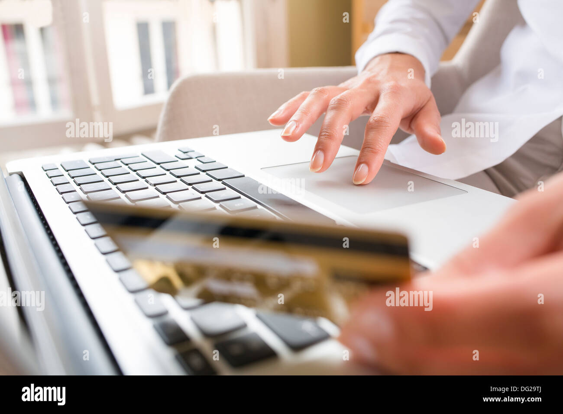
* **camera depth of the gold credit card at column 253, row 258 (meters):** 0.182
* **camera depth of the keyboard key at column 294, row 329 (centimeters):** 19.3
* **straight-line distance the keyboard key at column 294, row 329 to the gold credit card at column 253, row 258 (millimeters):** 29
